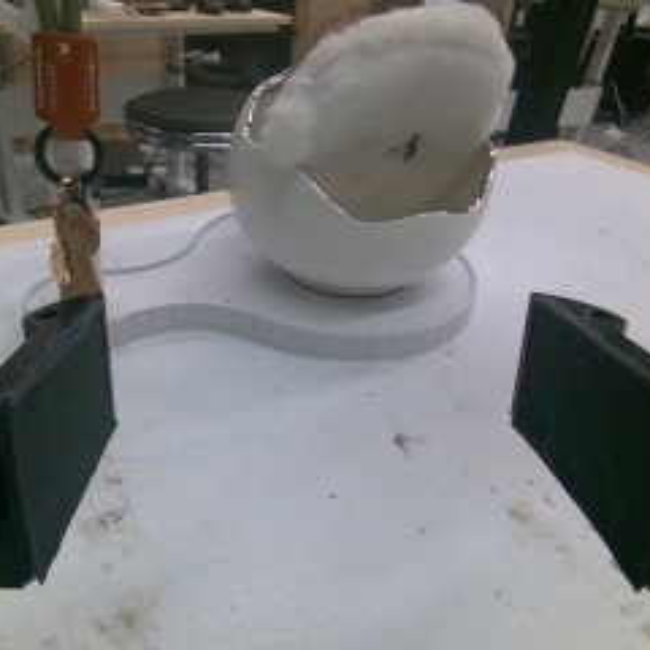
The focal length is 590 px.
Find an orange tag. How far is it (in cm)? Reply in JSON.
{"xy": [66, 52], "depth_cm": 21.7}
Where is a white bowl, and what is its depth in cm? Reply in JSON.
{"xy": [353, 255], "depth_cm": 27.4}
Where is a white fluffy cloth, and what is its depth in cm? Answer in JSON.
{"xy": [383, 112], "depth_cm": 25.7}
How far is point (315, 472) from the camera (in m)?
0.228
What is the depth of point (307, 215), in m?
0.267
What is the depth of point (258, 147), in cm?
27.1
